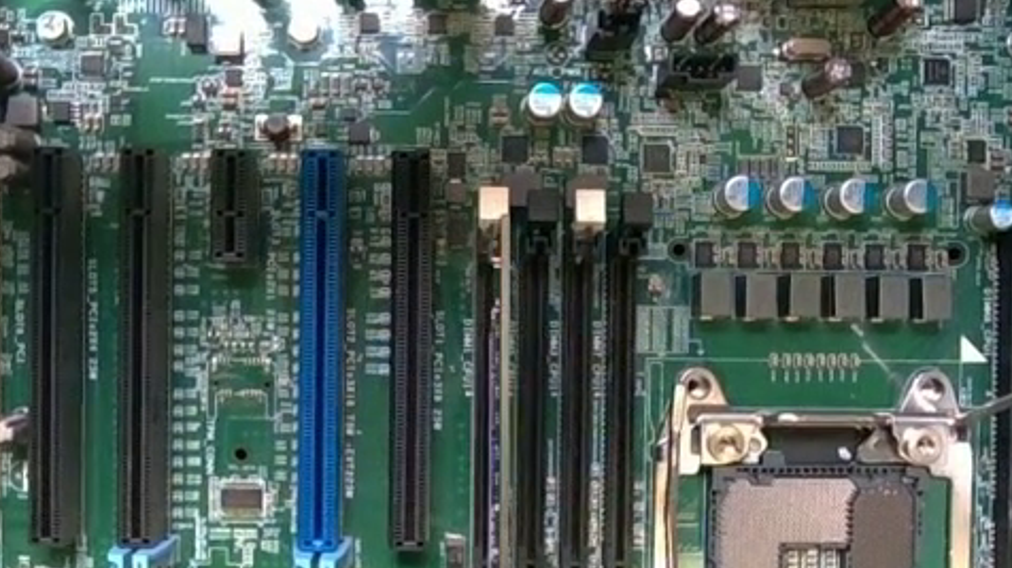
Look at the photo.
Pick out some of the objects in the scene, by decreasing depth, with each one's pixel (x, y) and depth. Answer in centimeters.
black expansion slot: [411, 190], 19.0 cm
cylindrical capacitor: [789, 196], 18.9 cm
black expansion slot: [56, 305], 18.9 cm
black expansion slot: [145, 269], 18.7 cm
cylindrical capacitor: [721, 20], 18.5 cm

